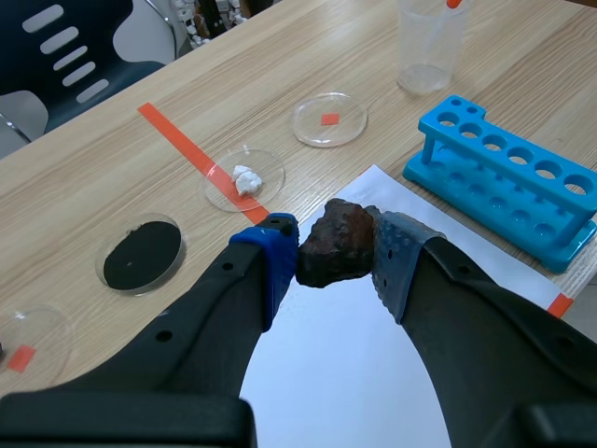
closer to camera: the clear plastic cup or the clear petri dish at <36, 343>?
The clear petri dish, it seems.
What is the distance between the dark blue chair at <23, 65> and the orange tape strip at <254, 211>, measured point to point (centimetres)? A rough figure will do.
Straight line: 94 cm.
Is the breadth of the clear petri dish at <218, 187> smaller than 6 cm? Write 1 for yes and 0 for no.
0
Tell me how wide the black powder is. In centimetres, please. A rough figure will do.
Best guess: 8 cm.
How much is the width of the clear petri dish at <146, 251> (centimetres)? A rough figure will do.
I'd say 9 cm.
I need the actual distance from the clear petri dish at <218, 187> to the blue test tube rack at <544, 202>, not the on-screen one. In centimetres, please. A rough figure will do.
approx 32 cm
